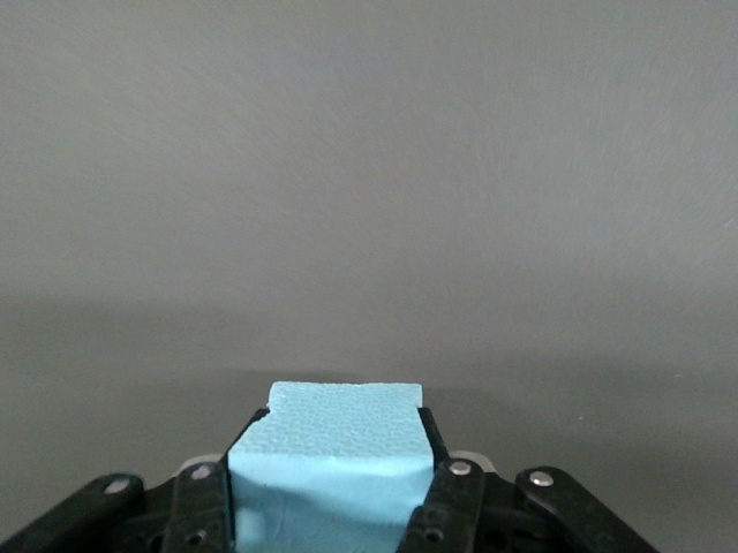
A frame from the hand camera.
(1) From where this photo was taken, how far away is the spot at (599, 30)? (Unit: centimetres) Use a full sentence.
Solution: In camera coordinates, the spot at (599, 30) has a depth of 20.5 centimetres.
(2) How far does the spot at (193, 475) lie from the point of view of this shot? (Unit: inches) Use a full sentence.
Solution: The distance between the lens and the spot at (193, 475) is 4.5 inches.
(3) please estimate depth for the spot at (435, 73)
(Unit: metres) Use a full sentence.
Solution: Measured from the camera, the spot at (435, 73) is 0.208 metres away.
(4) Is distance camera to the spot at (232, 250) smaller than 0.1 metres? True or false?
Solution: false
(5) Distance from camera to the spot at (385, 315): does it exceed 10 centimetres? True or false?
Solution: true
